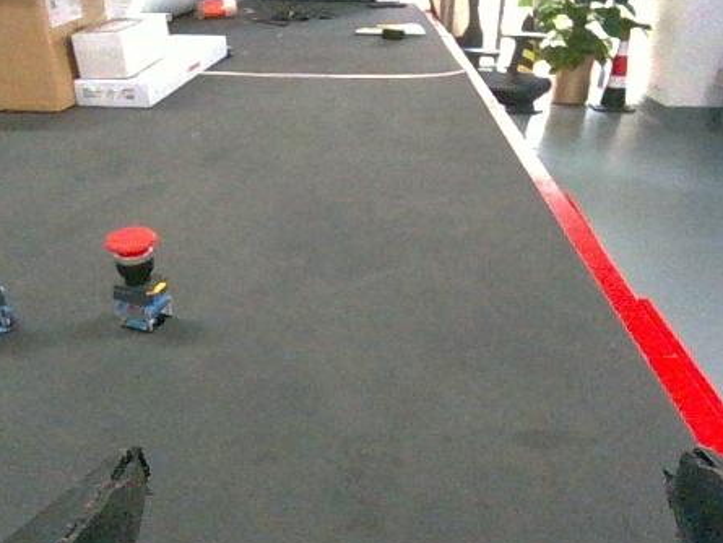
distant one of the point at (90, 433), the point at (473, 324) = The point at (473, 324)
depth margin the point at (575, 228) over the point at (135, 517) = 26.1 inches
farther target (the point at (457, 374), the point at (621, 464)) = The point at (457, 374)
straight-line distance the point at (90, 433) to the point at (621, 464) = 13.5 inches
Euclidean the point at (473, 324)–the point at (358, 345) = 4.1 inches
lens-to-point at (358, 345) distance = 20.6 inches
